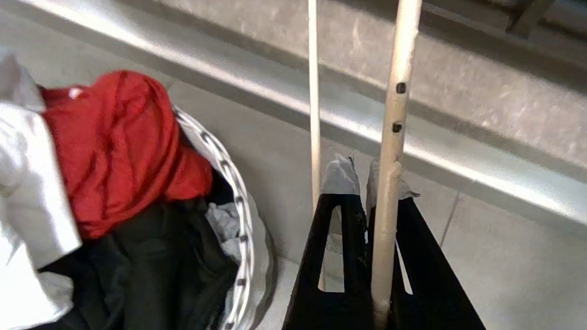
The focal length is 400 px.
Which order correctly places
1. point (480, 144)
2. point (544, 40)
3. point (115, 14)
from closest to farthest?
point (544, 40)
point (480, 144)
point (115, 14)

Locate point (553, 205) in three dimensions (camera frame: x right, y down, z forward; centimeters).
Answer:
(43.0, 6.6, 62.5)

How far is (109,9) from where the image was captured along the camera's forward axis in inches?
27.82

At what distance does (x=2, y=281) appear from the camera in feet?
1.07

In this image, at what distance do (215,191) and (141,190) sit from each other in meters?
0.11

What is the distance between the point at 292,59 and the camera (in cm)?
53.1

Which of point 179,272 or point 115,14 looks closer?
point 179,272

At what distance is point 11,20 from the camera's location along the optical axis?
893 mm

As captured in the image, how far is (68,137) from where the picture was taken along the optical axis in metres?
0.38

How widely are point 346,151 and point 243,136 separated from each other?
0.20m

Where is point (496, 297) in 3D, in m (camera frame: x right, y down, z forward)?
(0.355, 0.232, 0.665)

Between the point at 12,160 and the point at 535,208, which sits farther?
the point at 535,208

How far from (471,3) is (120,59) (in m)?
0.68

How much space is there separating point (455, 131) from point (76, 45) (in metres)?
0.77

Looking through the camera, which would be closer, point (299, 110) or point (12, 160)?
point (12, 160)

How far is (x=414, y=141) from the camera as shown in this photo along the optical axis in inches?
25.62

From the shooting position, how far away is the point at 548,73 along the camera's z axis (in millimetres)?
459

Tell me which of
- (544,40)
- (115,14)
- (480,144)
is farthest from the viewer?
(115,14)

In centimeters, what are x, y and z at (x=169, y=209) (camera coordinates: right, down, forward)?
(-13.0, 4.7, 43.2)

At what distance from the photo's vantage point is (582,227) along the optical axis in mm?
640

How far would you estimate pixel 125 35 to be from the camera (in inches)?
30.35

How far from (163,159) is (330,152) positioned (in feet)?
1.35

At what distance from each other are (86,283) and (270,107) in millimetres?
459
